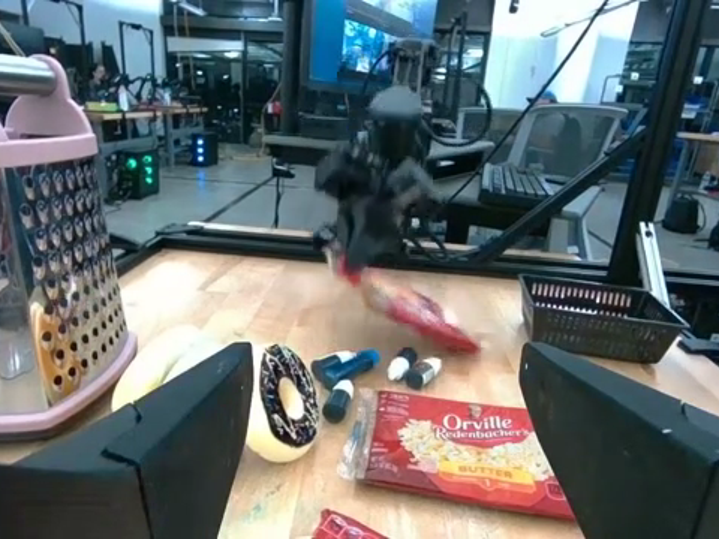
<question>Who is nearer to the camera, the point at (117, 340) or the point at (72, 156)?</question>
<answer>point at (72, 156)</answer>
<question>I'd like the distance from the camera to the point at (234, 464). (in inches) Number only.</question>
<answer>3.6</answer>
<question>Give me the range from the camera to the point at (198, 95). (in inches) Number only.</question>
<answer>199.3</answer>
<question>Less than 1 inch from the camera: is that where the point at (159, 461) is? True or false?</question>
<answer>False.</answer>
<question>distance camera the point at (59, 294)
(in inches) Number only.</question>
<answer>12.9</answer>
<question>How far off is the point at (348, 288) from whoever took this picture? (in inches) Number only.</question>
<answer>26.2</answer>
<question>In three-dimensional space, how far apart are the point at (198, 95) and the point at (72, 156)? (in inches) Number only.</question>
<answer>207.3</answer>
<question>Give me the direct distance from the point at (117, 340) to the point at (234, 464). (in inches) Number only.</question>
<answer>14.1</answer>
